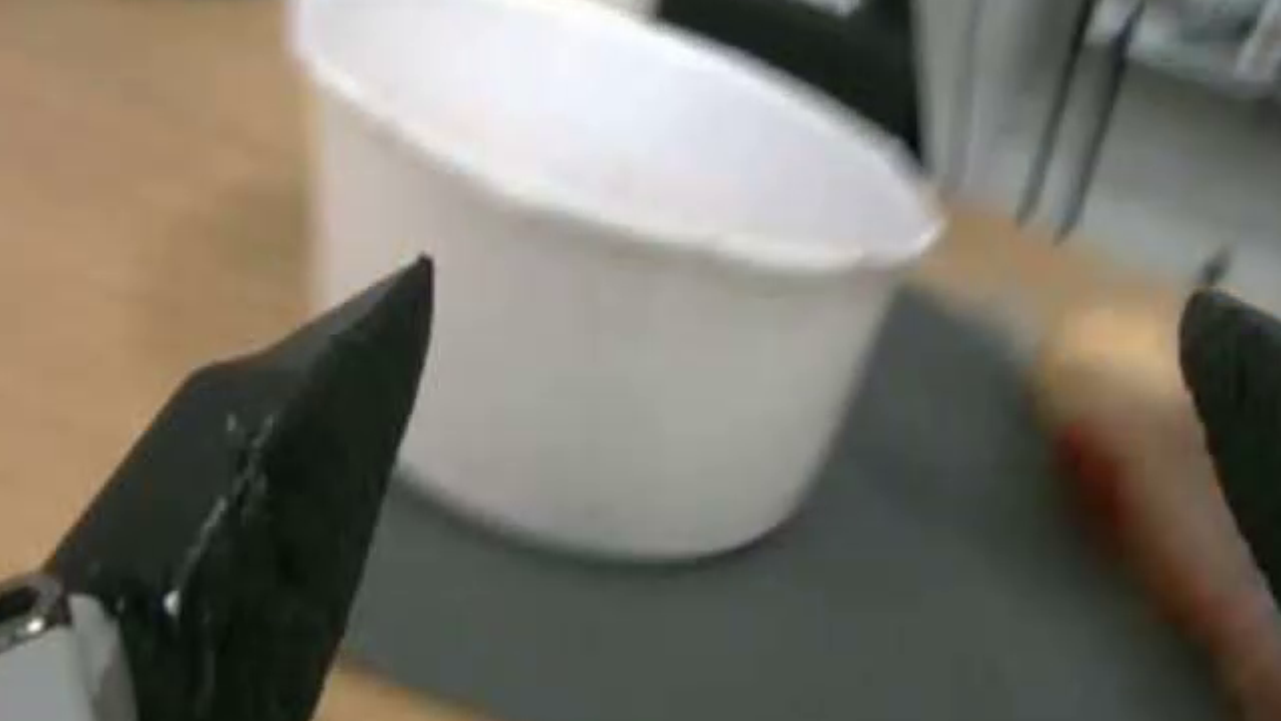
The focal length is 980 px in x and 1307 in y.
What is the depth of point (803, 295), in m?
0.279
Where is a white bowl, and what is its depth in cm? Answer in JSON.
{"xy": [671, 241], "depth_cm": 25.2}
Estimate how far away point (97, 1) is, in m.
0.555
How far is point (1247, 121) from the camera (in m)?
2.965
